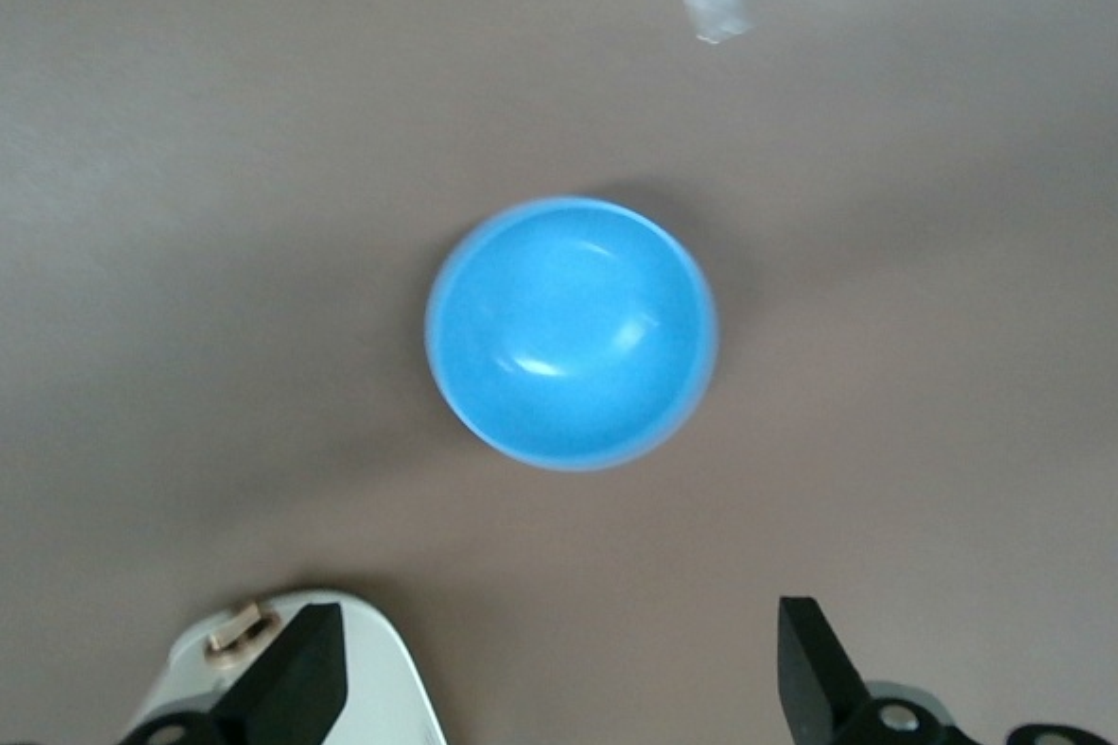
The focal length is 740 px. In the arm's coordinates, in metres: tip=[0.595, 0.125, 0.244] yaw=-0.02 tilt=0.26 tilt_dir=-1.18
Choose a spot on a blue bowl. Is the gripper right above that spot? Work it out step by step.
Blue bowl: at (570, 320)
Spot straight below the gripper: (542, 313)
Error right in the picture ≈ 0.015 m
Error up in the picture ≈ -0.005 m
Picture right, in the arm's axes = (cos(yaw), sin(yaw)) = (cos(-0.02), sin(-0.02)) = (1.000, -0.020)
Picture up, in the arm's axes = (-sin(yaw), cos(yaw)) = (0.020, 1.000)
Move = error right * picture right + error up * picture up = 0.015 * (1.000, -0.020) + (-0.005) * (0.020, 1.000) = (0.015, -0.005) m
Target = tip + move = (0.595, 0.125) + (0.015, -0.005) = (0.610, 0.120) m
Distance to move = sqrt(0.015^2 + (-0.005)^2) = 0.016 m
Lined up (within 0.02 m)? 0.016 < 0.02, so yes
